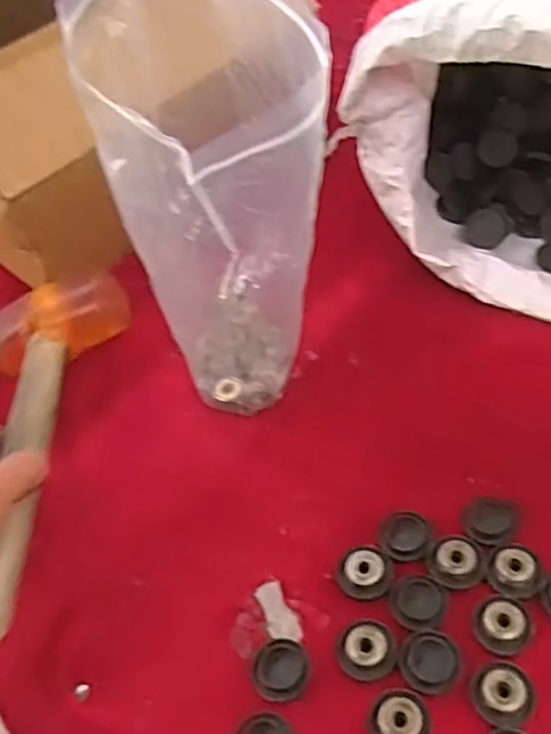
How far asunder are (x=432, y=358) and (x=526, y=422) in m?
0.09

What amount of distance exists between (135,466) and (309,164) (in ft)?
0.81

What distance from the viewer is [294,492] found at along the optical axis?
19.87 inches

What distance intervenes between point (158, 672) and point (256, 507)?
11.7 centimetres

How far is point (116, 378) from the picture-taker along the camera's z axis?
572 millimetres

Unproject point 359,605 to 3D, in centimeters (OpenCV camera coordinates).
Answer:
(5.0, 14.0, 44.1)

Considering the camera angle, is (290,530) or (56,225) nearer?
(290,530)

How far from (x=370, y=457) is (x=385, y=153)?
238 millimetres

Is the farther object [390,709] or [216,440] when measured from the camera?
[216,440]

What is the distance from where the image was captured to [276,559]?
47.0 centimetres

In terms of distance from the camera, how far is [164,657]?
17.19 inches

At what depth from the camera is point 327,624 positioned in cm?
43.8

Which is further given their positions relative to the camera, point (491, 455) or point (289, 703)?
point (491, 455)

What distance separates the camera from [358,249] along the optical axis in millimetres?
613

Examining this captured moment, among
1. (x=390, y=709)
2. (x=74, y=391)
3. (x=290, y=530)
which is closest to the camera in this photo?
(x=390, y=709)

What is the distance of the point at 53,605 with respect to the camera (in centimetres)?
45.3

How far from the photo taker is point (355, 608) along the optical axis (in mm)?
440

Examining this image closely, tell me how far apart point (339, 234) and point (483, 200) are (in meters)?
0.13

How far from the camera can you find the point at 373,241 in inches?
23.95

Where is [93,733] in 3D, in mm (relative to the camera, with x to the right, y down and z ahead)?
(-99, 199, 414)

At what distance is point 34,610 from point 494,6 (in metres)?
0.48

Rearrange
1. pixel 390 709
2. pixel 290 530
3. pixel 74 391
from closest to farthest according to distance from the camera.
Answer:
pixel 390 709 < pixel 290 530 < pixel 74 391

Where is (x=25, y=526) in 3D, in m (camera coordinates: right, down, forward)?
(-0.143, 0.091, 0.434)
